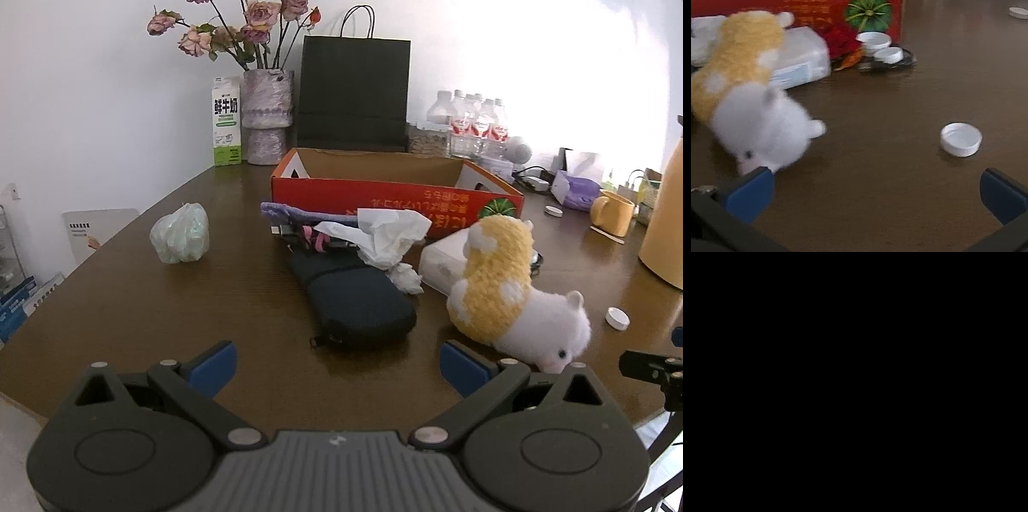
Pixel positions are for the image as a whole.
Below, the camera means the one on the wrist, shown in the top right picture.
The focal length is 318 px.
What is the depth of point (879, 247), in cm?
16.9
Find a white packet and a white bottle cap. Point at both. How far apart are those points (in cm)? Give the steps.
White packet: pixel (803, 58), depth: about 29.6 cm
White bottle cap: pixel (960, 139), depth: about 23.5 cm
Gap across the image: about 15.1 cm
Depth gap = 29.6 - 23.5 = 6.1 cm
Distance = sqrt(gap across the image^2 + depth gap^2) = sqrt(15.1^2 + 6.1^2) = 16.3 cm
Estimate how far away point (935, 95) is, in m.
0.30
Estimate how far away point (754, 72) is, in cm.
22.5
